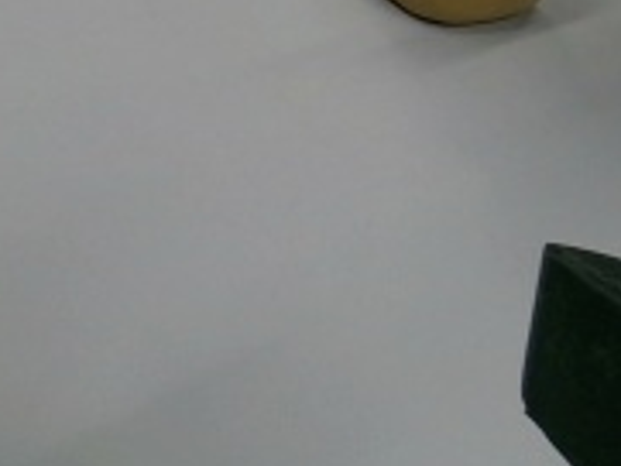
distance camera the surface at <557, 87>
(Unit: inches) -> approximately 12.9 in
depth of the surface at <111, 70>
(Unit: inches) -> approximately 10.4 in
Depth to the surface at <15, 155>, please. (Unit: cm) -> approximately 22.3 cm
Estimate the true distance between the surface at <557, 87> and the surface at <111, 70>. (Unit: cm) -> approximately 18.0 cm
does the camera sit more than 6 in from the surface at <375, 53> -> yes
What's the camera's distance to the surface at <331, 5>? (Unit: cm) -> approximately 33.2 cm
